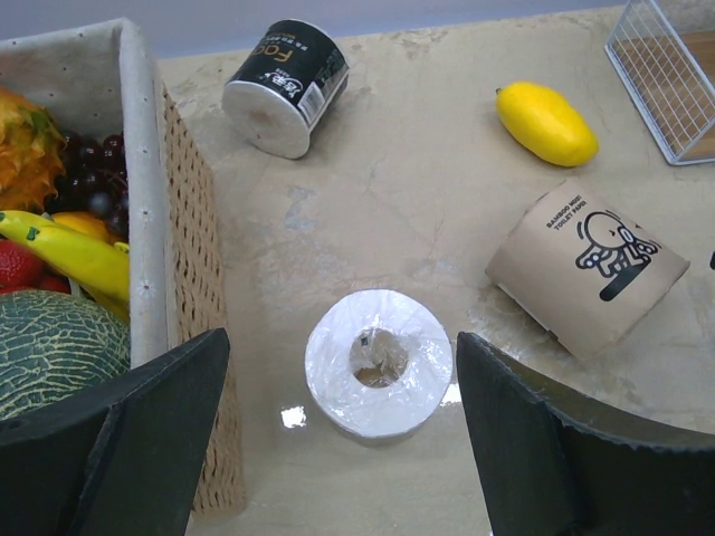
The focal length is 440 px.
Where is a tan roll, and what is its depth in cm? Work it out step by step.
Location: (587, 268)
Endpoints: (524, 215), (641, 318)
Size in pixels = sqrt((641 - 524)**2 + (318 - 215)**2) = 156 px
Real size ~ 11.1 cm
Distance = focal length * real size / size in pixels = 440 * 11.1 / 156 = 31.3 cm
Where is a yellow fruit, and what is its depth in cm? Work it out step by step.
Location: (545, 121)
Endpoints: (504, 87), (588, 161)
Size in pixels = sqrt((588 - 504)**2 + (161 - 87)**2) = 112 px
Real size ~ 11.9 cm
Distance = focal length * real size / size in pixels = 440 * 11.9 / 112 = 46.8 cm
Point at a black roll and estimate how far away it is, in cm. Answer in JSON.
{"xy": [286, 84], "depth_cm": 41.5}
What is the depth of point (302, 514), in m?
0.342
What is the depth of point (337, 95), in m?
0.477
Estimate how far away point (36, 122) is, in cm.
31.8
